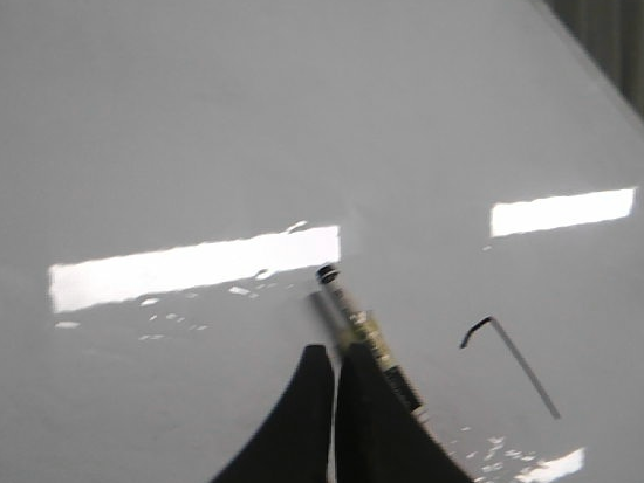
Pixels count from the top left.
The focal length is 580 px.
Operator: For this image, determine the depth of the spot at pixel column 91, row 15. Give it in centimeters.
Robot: 46.4 cm.
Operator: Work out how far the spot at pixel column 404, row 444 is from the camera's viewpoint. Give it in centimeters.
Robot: 7.9 cm.
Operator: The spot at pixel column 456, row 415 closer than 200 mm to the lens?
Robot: No.
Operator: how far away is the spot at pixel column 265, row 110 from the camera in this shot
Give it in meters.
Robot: 0.478 m.
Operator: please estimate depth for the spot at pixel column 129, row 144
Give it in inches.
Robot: 16.4 in.
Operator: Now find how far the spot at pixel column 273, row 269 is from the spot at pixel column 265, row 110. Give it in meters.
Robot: 0.148 m.
